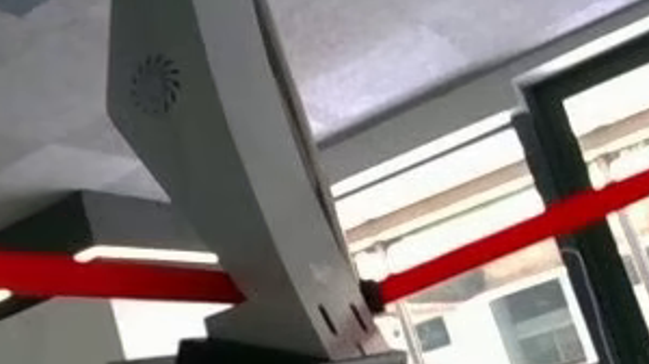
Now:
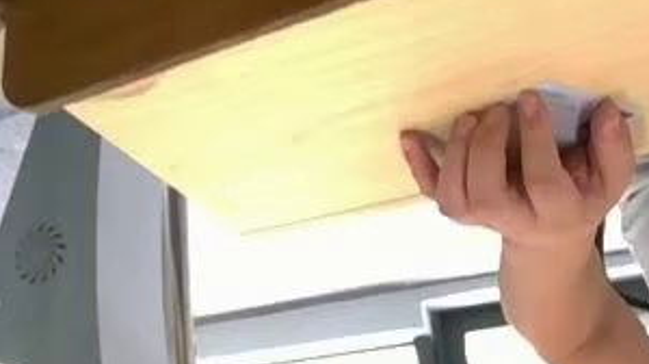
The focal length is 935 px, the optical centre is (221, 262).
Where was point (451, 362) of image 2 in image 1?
[554, 132]
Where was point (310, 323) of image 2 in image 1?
[404, 130]
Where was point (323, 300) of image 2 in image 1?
[412, 103]
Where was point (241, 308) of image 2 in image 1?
[338, 131]
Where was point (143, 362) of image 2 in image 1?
[281, 166]
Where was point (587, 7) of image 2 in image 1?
out of view
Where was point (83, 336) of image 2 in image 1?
[221, 151]
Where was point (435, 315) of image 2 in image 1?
[528, 90]
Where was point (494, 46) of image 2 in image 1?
out of view
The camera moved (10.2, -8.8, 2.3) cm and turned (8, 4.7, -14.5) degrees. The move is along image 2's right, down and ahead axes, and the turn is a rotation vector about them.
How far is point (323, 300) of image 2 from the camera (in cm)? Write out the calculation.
In image 1: (412, 103)
Lens distortion: small
Corrected for the turn = (412, 103) rotated by (-8, -4.7, 14.5) degrees = (349, 277)
Parallax in x = 349 - 323 = 26 px
Pixels from centre = 349 - 221 = 128 px
Depth = (focal length * move right - pixels from centre * move ahead) / parallax = (935 * 10.2 - 128 * 2.3) / 26 = (9537 - 294.4) / 26 = 9242.6 / 26 = 355.5 cm
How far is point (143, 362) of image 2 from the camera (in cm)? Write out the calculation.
In image 1: (281, 166)
Lens distortion: small
Corrected for the turn = (281, 166) rotated by (-8, -4.7, 14.5) degrees = (210, 304)
Parallax in x = 210 - 143 = 67 px
Pixels from centre = 210 - 221 = -11 px
Depth = (focal length * move right - pixels from centre * move ahead) / parallax = (935 * 10.2 - (-11) * 2.3) / 67 = (9537 - (-25.3)) / 67 = 9562.3 / 67 = 142.7 cm
